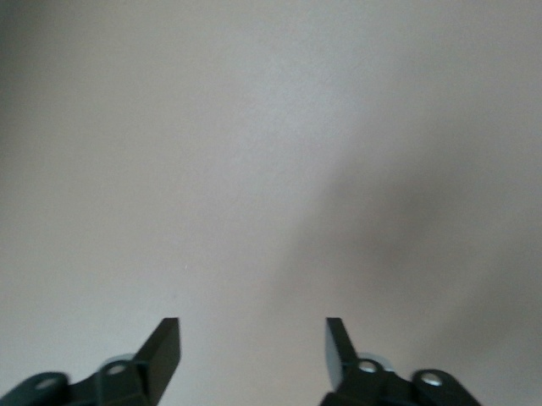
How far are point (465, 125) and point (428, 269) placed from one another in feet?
0.500

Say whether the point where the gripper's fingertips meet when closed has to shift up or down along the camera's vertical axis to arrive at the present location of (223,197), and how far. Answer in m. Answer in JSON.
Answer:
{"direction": "up", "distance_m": 0.073}

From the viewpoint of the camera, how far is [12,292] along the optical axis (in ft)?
1.506

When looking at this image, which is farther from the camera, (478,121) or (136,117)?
(136,117)

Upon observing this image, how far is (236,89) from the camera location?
1.139 ft

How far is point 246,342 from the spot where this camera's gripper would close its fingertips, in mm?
272

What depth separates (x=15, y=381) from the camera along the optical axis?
49.6 centimetres

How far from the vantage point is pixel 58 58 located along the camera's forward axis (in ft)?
1.226

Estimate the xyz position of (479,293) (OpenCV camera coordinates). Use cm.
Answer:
(22.1, 9.3, 34.9)

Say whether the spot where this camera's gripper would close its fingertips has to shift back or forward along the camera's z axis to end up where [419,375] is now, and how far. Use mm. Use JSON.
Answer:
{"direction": "back", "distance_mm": 59}

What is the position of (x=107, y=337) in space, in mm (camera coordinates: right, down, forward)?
(-227, 179, 447)

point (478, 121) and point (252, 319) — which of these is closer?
point (478, 121)

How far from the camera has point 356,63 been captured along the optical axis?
0.322 meters

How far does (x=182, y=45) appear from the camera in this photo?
34.7cm

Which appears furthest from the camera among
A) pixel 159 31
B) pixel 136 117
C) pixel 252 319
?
pixel 252 319

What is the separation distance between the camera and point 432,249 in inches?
13.70

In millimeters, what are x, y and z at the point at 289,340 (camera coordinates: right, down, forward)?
(19, 164, 401)

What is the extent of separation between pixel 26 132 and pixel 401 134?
44.0cm

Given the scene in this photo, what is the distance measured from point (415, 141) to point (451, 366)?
0.852 ft

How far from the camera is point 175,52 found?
35.0 centimetres

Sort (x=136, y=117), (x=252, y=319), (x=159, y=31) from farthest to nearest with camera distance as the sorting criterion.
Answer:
1. (x=252, y=319)
2. (x=136, y=117)
3. (x=159, y=31)

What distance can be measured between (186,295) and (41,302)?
0.221 metres

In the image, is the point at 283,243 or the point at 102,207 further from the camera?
the point at 102,207

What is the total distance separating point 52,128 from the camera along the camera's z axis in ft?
1.293

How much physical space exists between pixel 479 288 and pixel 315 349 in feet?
0.646

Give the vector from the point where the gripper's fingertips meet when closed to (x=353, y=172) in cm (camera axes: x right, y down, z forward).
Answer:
(9.4, -9.8, 18.1)

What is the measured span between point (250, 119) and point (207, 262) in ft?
0.578
